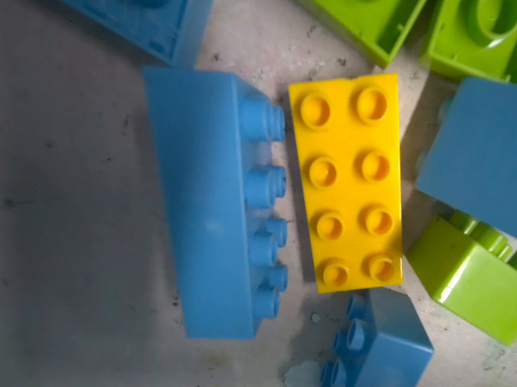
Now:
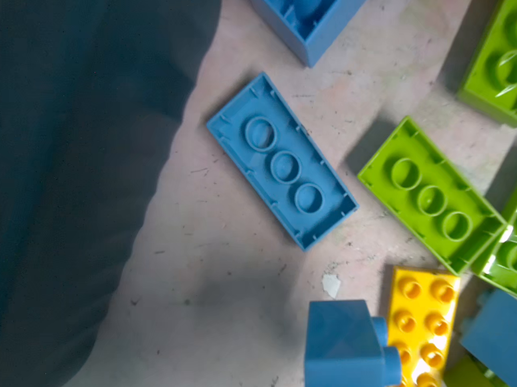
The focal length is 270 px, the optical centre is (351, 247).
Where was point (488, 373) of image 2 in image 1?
[469, 227]
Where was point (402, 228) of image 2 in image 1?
[295, 8]
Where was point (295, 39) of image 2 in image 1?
out of view
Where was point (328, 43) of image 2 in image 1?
out of view
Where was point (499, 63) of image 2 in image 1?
out of view
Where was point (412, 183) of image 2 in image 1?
out of view
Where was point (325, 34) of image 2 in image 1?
out of view
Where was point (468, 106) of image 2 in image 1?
out of view
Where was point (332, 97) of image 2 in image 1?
out of view
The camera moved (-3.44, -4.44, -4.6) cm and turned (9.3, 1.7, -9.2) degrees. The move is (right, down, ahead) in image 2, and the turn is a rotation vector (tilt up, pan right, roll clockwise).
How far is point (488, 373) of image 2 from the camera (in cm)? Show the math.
Same point in image 1: (469, 227)
Lens distortion: small, but non-square pixels can throw off triangulation
Depth ≈ 13.4 cm
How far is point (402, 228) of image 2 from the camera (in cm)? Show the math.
Same point in image 1: (295, 8)
Lens distortion: small, but non-square pixels can throw off triangulation
Depth ≈ 13.3 cm
